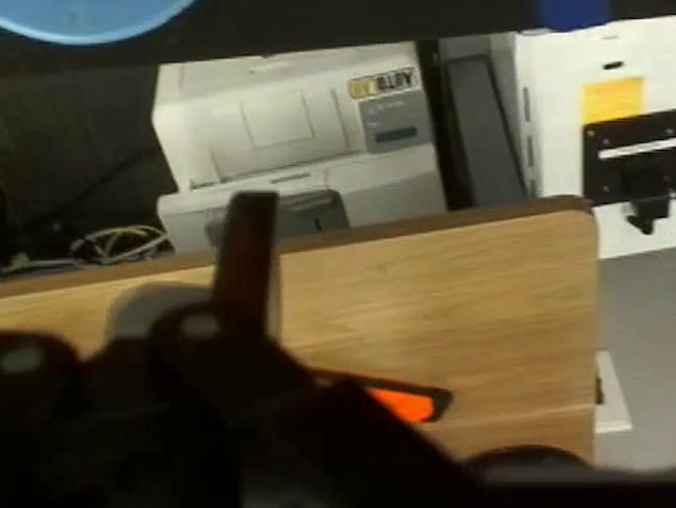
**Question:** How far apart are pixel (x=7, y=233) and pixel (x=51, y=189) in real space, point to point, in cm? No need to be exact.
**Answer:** Looks like 10 centimeters.

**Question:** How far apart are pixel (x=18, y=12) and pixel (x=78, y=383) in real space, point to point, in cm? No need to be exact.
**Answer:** Looks like 20 centimeters.

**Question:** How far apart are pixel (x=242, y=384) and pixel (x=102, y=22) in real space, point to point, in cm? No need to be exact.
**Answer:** Looks like 21 centimeters.

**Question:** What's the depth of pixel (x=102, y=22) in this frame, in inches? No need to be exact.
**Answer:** Somewhere near 11 inches.

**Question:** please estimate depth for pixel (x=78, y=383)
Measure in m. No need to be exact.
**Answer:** I'd say 0.11 meters.

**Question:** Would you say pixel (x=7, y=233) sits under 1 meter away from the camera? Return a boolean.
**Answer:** False

